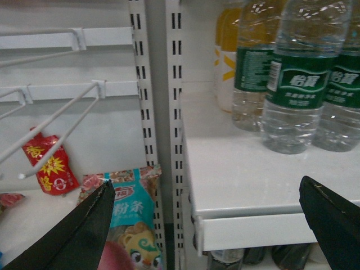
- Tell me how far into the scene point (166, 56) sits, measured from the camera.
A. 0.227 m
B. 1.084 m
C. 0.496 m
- C
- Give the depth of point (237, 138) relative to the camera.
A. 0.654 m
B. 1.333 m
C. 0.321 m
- C
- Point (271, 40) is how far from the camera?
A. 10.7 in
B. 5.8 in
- A
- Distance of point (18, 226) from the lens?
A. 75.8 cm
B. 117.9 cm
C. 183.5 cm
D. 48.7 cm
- D
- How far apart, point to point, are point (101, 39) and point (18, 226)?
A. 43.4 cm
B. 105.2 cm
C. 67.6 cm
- A
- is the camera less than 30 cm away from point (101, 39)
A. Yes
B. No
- B
